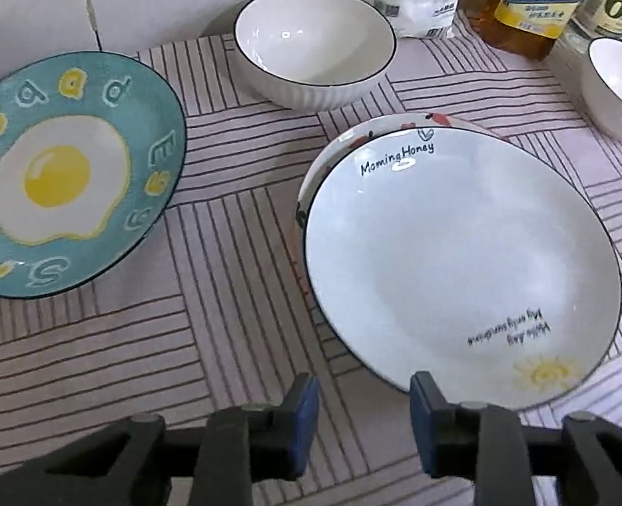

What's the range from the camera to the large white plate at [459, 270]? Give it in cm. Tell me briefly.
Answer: I'd estimate 30.8cm.
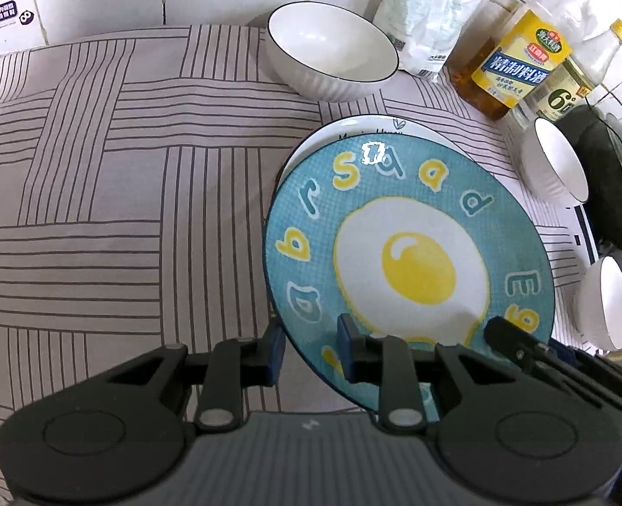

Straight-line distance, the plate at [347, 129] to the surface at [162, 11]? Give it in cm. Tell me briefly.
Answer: ~24.8cm
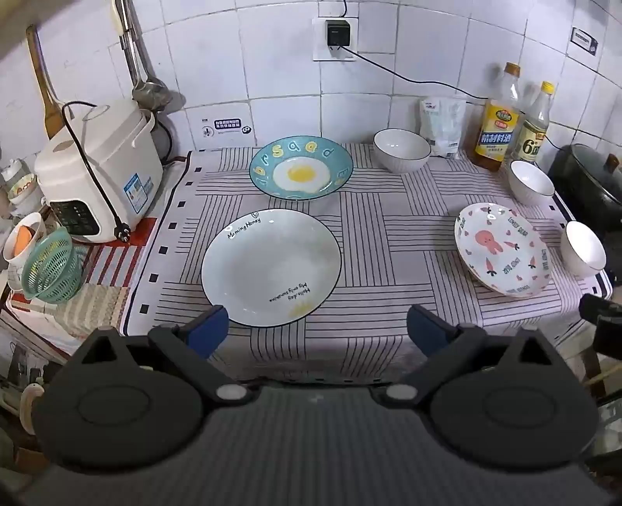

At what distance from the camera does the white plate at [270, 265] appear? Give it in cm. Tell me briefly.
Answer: About 43.2cm from the camera.
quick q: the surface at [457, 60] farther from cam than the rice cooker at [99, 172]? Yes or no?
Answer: yes
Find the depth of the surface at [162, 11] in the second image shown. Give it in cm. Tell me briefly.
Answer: It's about 24.0cm away.
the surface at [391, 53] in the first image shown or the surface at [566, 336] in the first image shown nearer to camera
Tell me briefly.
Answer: The surface at [566, 336] in the first image shown is closer.
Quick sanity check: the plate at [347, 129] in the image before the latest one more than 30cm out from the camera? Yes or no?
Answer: no
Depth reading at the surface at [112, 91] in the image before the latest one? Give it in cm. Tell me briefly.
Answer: About 21.8cm from the camera.
